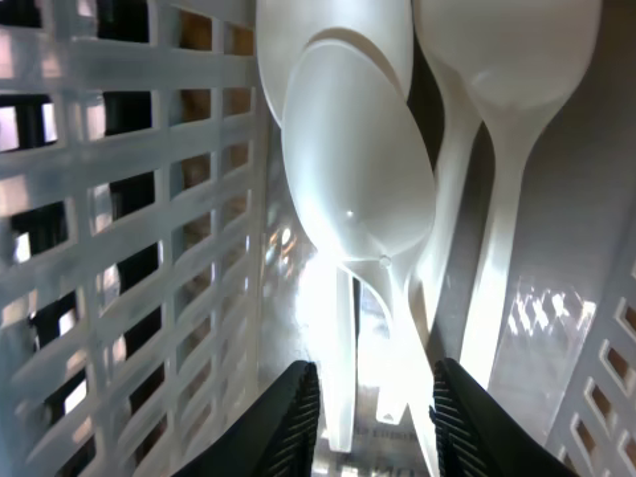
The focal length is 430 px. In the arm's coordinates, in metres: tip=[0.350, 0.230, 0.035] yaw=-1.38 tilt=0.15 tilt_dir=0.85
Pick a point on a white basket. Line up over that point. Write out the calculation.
White basket: at (20, 379)
Spot straight below the gripper: (381, 307)
Offset right in the image ≈ -0.050 m
Offset up in the image ≈ 0.021 m, after correcting for the viewing angle (in raw pixels, the point is below the landing spot)
Image right, in the arm's axes = (cos(yaw), sin(yaw)) = (cos(-1.38), sin(-1.38)) = (0.190, -0.982)
Image up, in the arm's axes = (-sin(yaw), cos(yaw)) = (0.982, 0.190)
Move = offset right × image right + offset up × image up = -0.050 × (0.190, -0.982) + 0.021 × (0.982, 0.190) = (0.011, 0.053) m
New position = tip + move = (0.350, 0.230) + (0.011, 0.053) = (0.361, 0.283) m
Length of the move = √(0.011² + 0.053²) = 0.054 m
Lined up to begin with (within 0.02 m)? 0.054 ≥ 0.02, so no
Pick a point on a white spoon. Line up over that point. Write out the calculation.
White spoon: at (514, 44)
Spot straight below the gripper: (381, 307)
Offset right in the image ≈ 0.033 m
Offset up in the image ≈ 0.075 m
Image right, in the arm's axes = (cos(yaw), sin(yaw)) = (cos(-1.38), sin(-1.38)) = (0.190, -0.982)
Image up, in the arm's axes = (-sin(yaw), cos(yaw)) = (0.982, 0.190)
Move = offset right × image right + offset up × image up = 0.033 × (0.190, -0.982) + 0.075 × (0.982, 0.190) = (0.080, -0.018) m
New position = tip + move = (0.350, 0.230) + (0.080, -0.018) = (0.430, 0.212) m
Length of the move = √(0.080² + (-0.018)²) = 0.082 m
Lined up to begin with (within 0.02 m)? 0.082 ≥ 0.02, so no
